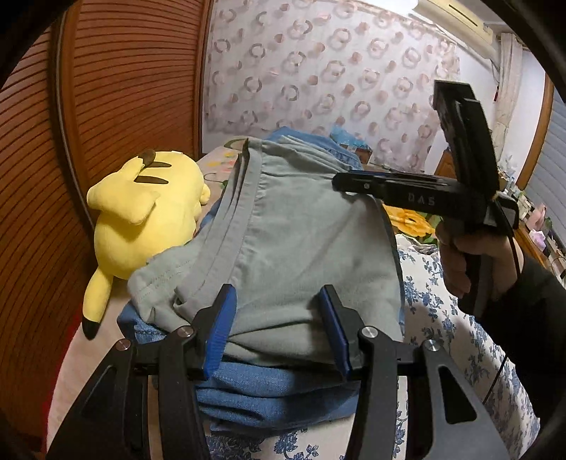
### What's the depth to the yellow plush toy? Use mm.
307mm.

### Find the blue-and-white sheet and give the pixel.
(435, 318)

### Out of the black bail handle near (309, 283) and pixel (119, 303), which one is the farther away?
I don't see any black bail handle in this image.

